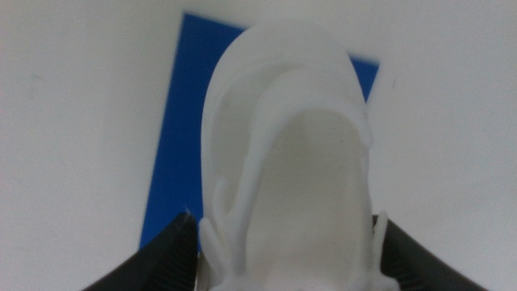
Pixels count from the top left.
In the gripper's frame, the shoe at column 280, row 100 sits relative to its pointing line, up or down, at 3.3 cm up.
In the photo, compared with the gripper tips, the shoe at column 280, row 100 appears higher.
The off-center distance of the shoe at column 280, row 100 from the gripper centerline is 0.5 cm right.
